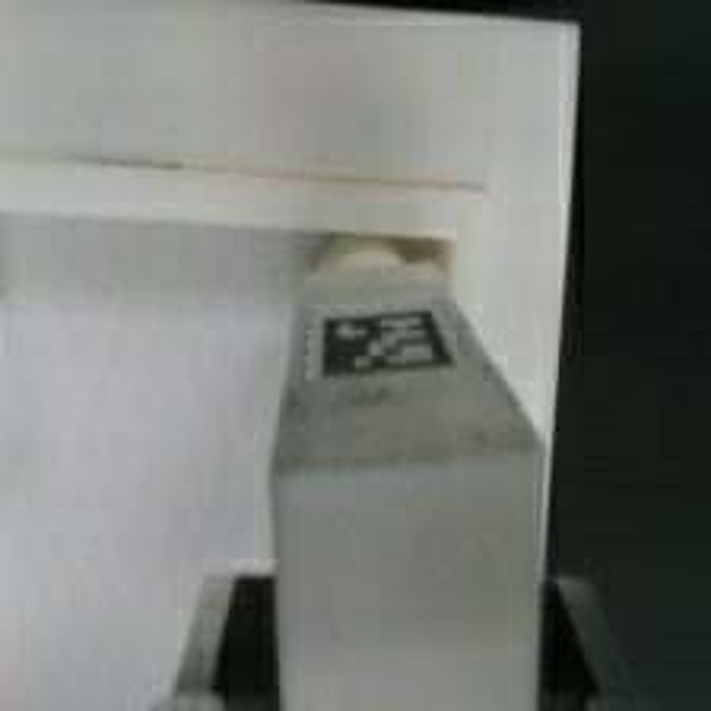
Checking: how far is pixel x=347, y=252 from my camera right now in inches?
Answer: 4.8
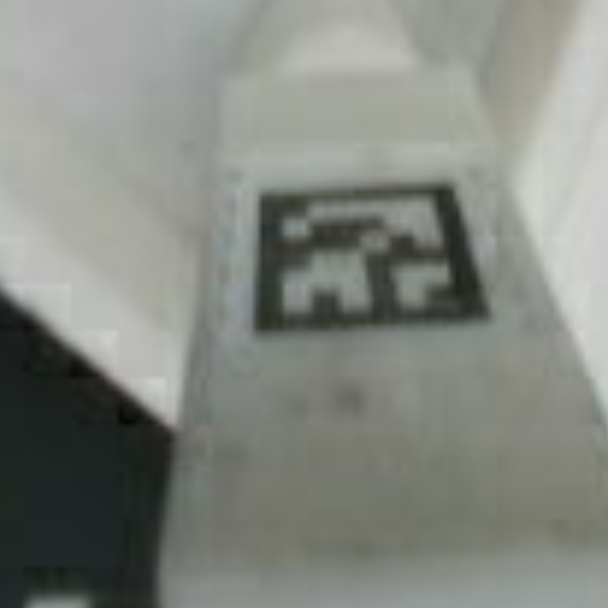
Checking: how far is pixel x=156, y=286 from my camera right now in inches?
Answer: 5.4
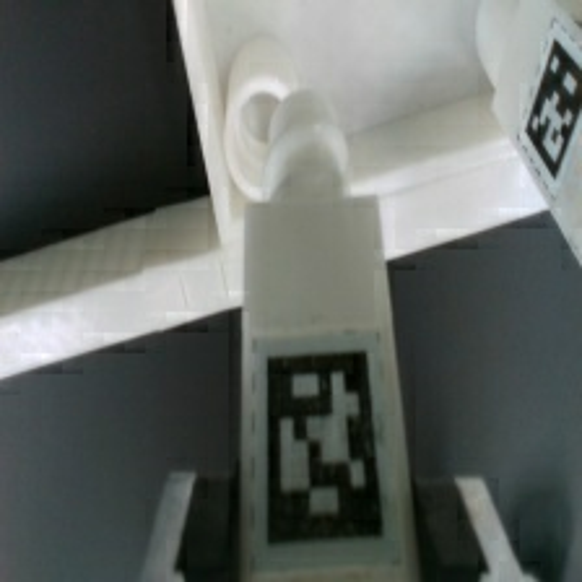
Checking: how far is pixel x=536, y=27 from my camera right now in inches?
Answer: 5.9
